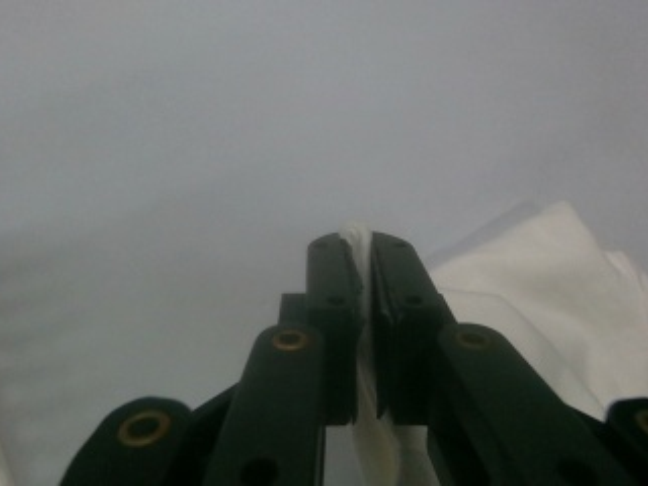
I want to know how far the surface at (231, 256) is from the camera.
0.200 m.
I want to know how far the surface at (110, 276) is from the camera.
0.183 m.
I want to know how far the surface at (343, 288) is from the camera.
0.084 m.
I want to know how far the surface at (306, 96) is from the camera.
0.248 m.
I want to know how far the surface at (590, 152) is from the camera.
0.296 m.
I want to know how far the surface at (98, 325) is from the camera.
0.174 m.
